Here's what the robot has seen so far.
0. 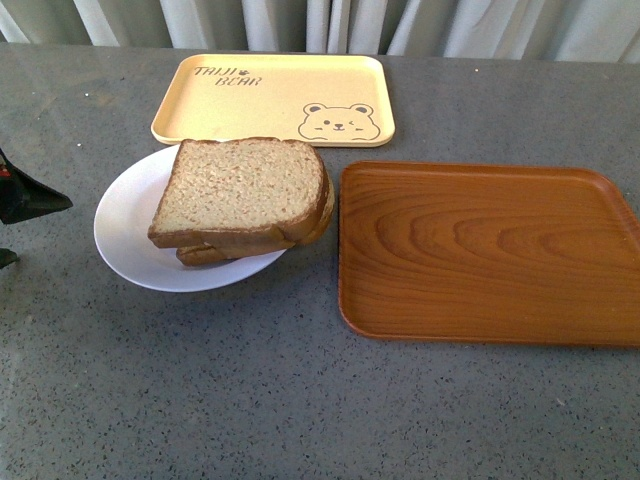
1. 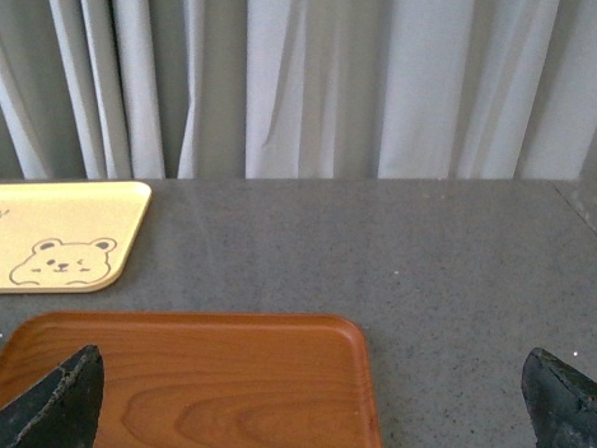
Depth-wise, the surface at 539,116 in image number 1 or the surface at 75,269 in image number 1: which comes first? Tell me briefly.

The surface at 75,269 in image number 1 is in front.

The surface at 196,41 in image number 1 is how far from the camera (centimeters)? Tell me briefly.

Estimated at 60.5 cm.

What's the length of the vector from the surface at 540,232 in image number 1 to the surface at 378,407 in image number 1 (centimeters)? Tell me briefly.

Somewhere around 33.8 cm.

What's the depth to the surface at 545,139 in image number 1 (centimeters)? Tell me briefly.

It's about 68.0 cm away.

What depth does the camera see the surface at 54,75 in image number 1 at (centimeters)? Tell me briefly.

It's 65.7 cm away.

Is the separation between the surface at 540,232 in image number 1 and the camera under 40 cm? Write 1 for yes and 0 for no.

0

